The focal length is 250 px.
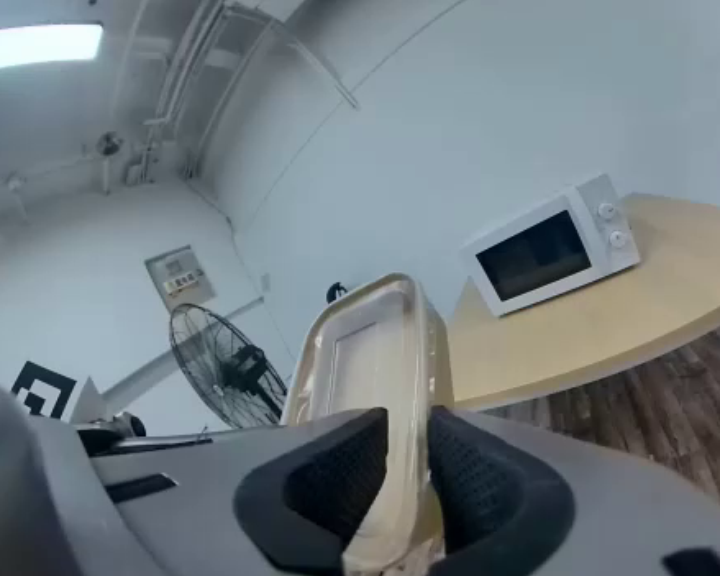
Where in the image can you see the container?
(361, 353)

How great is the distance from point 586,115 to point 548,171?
1.297 feet

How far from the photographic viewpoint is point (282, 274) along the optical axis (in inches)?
100.68

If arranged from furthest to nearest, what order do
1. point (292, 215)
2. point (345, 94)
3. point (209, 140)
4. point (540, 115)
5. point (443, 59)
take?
point (209, 140) > point (292, 215) > point (345, 94) > point (443, 59) > point (540, 115)

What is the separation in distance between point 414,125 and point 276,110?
4.308 feet

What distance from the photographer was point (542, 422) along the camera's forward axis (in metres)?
1.01

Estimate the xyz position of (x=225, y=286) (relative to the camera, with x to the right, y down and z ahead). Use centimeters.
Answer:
(-149.7, -1.8, 270.7)

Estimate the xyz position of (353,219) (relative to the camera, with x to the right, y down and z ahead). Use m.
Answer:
(-0.057, -0.518, 1.872)

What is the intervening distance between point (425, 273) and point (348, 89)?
1432 mm

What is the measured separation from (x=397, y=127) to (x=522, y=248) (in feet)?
4.23

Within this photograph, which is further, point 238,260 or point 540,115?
point 238,260

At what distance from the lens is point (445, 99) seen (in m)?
1.24

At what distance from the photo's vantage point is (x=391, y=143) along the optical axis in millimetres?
1516

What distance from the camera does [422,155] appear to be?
1.44 m

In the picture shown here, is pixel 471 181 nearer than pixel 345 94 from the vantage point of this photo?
Yes

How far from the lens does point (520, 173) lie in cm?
116.4

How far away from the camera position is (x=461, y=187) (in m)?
1.37

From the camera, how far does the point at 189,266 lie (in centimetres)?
253.8
